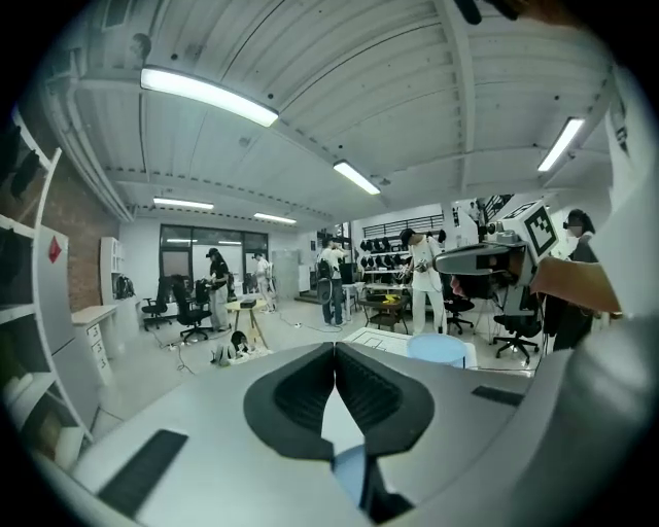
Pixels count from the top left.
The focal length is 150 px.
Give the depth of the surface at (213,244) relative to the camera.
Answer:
416.4 centimetres
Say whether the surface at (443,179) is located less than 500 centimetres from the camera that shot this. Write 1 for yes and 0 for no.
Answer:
1
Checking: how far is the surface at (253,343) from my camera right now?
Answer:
219.3 centimetres
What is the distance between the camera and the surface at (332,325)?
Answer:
298.3 centimetres
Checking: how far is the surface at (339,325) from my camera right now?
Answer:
296.8 centimetres
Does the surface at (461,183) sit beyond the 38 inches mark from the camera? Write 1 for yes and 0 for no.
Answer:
1
